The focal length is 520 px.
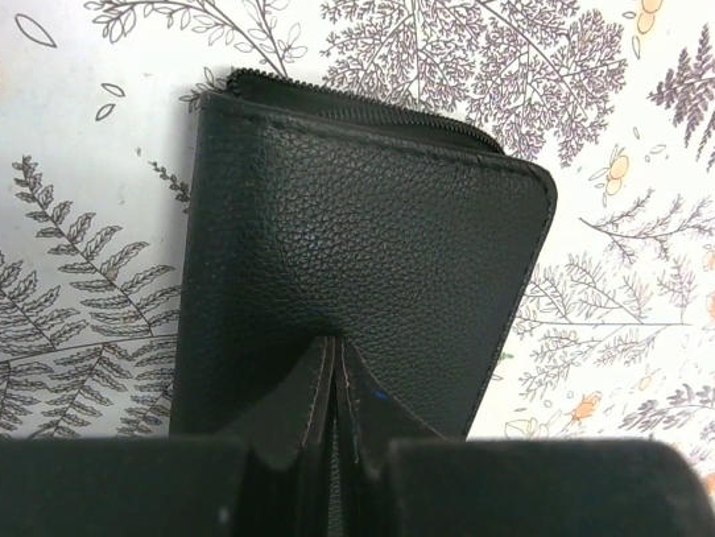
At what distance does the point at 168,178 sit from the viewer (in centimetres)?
13.1

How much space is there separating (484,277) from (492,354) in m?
0.034

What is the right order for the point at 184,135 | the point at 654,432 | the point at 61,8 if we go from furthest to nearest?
1. the point at 654,432
2. the point at 184,135
3. the point at 61,8

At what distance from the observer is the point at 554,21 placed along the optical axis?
16.8cm

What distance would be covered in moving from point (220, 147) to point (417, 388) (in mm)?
104

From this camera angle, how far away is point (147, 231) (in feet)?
0.438

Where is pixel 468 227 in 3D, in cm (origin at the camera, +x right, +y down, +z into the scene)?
(3.4, -1.2, 15.9)

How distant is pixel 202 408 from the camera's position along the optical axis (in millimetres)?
144

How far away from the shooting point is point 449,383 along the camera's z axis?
18.3 cm

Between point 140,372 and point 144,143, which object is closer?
point 144,143

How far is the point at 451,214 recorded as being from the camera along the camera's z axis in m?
0.154

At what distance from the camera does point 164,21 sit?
0.384 ft

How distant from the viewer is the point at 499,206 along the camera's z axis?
161 millimetres

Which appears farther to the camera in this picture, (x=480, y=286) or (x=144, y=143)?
(x=480, y=286)

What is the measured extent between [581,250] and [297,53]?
0.484ft

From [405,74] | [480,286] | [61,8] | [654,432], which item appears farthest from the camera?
[654,432]

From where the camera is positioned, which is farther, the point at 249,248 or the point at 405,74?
the point at 405,74

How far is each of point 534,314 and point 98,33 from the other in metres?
0.188

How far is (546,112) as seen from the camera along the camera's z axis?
0.181 meters

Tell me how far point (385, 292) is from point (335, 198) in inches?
1.40

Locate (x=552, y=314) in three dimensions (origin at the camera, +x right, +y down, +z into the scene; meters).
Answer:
(0.086, 0.020, 0.230)

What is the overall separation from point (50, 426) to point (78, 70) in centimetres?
9.7

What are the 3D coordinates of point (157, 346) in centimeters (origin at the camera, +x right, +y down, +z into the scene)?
(-5.8, 2.3, 14.8)
